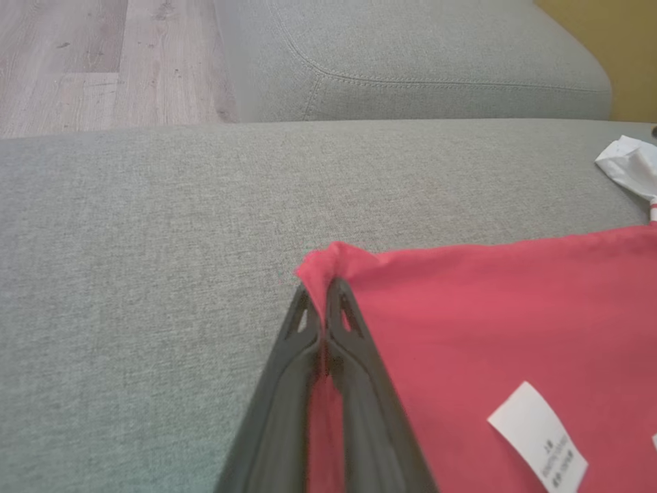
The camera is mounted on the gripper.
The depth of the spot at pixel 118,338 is 13 centimeters.
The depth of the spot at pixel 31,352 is 12 centimeters.
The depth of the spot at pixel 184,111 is 79 centimeters.
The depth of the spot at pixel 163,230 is 16 centimeters.
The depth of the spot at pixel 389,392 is 7 centimeters.
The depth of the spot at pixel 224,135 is 22 centimeters.
